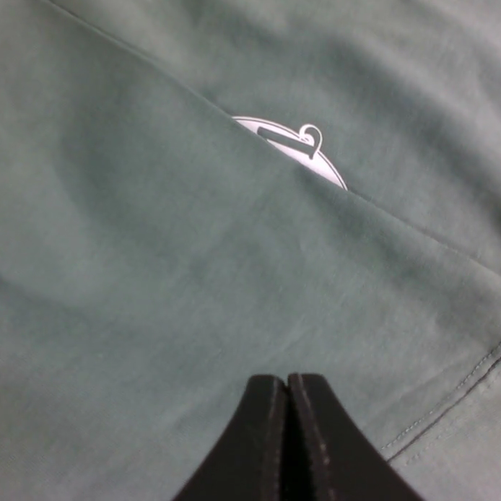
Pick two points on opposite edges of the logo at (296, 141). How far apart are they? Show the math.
Physical size ≈ 1.3 cm
Edges: (288, 155), (308, 124)
Size in pixels = sqrt((308 - 288)^2 + (155 - 124)^2) = 37 px
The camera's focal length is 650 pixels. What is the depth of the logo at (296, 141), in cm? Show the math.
Depth = focal length * physical size / size in pixels = 650 * 1.3 / 37 = 22.8 cm
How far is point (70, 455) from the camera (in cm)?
20.4
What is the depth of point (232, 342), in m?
0.214
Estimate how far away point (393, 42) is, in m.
0.238
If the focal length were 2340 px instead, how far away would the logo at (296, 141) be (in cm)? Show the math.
Depth = focal length * physical size / size in pixels = 2340 * 1.3 / 37 = 82.2 cm
